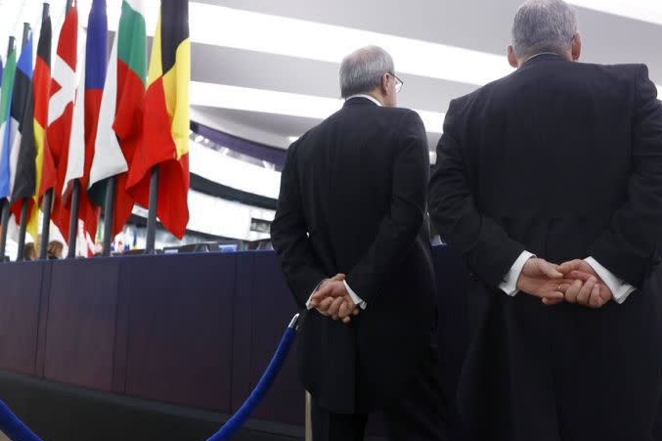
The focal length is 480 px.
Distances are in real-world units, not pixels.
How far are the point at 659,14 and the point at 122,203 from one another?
21.5 feet

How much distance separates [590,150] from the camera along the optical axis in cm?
103

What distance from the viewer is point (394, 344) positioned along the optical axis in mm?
1263

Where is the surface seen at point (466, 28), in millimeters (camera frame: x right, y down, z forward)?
(1732, -2445, 6249)

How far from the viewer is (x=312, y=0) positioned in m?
5.77

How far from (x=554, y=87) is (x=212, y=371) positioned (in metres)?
1.77

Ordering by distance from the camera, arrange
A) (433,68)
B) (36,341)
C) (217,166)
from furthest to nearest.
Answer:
(217,166), (433,68), (36,341)

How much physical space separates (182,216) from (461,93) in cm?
664

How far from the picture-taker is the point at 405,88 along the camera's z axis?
7936 mm

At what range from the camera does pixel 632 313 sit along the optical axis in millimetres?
958

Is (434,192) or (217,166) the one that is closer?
(434,192)

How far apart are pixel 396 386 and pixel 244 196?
11.3 m

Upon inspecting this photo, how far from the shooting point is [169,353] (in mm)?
2273

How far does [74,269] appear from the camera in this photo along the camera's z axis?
2.75 m

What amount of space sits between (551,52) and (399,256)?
0.60 metres

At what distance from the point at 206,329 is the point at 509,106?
1.64m

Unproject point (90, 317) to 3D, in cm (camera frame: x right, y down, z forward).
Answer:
(-131, 53, 260)

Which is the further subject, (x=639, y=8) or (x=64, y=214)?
(x=639, y=8)

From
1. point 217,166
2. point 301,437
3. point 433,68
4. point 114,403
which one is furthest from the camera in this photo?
point 217,166

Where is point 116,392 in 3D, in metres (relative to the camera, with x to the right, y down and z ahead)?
(-1.08, 0.87, 2.41)

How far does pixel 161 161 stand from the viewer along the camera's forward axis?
9.01 ft

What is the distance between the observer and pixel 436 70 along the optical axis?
7.36m

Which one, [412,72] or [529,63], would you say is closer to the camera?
[529,63]
